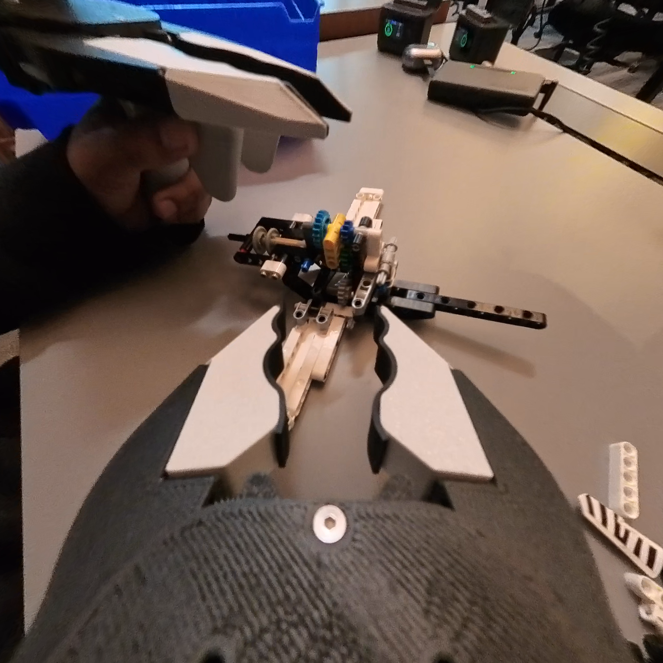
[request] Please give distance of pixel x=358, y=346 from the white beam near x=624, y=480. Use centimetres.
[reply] 15.7 centimetres.
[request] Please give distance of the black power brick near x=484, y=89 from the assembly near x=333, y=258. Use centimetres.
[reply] 35.9 centimetres.
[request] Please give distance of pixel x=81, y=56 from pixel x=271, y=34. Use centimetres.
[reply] 20.9 centimetres.
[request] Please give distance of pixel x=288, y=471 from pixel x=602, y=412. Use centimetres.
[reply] 19.3 centimetres.
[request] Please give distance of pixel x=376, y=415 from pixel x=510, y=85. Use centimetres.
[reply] 46.5 centimetres.
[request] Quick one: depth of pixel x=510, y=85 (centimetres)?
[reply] 34.0 centimetres.
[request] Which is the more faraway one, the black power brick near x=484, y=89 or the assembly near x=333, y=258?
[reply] The black power brick.
